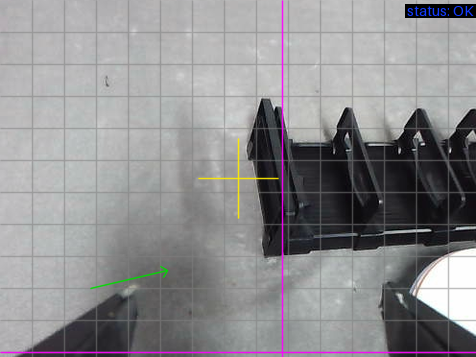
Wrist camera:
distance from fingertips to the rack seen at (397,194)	34.2 cm.
